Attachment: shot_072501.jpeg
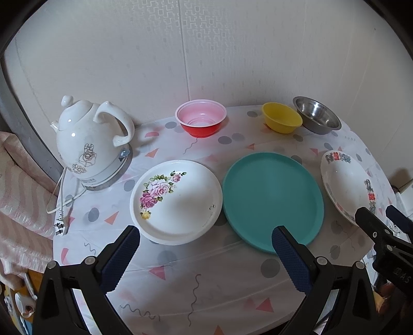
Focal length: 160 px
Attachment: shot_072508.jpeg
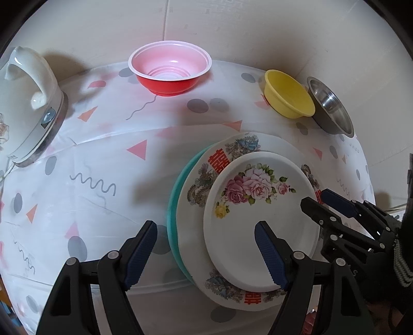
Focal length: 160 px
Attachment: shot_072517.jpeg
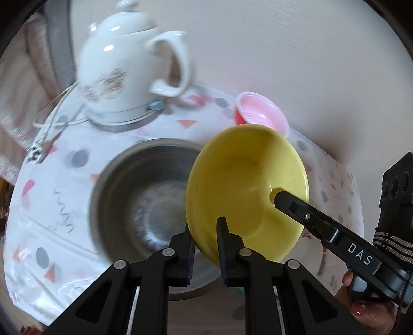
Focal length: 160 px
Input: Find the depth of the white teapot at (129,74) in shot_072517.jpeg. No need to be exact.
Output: around 141 millimeters
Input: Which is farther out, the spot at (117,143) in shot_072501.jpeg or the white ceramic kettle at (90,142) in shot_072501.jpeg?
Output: the spot at (117,143) in shot_072501.jpeg
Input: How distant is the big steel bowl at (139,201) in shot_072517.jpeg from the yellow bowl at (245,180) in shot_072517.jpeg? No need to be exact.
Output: around 133 millimeters
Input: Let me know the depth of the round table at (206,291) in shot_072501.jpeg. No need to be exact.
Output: around 187 millimeters
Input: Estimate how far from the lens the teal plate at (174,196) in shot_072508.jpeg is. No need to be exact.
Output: around 155 millimeters
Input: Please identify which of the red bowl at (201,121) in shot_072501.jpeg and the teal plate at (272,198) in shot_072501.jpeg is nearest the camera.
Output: the teal plate
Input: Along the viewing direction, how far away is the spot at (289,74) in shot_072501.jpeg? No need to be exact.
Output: around 402 millimeters
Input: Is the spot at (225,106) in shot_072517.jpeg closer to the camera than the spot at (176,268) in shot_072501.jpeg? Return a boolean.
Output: false
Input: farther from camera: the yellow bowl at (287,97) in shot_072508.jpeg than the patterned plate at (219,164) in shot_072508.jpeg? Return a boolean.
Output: true
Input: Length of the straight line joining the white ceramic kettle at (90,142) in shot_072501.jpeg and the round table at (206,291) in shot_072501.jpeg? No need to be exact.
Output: around 305 millimeters
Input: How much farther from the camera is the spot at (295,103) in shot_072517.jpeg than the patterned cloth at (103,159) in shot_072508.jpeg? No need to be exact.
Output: 156 millimeters
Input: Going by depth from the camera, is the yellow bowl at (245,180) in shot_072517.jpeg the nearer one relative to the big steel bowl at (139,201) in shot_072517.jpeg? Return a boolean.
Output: true
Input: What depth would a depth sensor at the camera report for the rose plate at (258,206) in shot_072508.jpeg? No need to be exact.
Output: around 173 millimeters
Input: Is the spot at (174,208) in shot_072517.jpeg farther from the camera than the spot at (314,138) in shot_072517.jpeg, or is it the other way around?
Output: the spot at (314,138) in shot_072517.jpeg
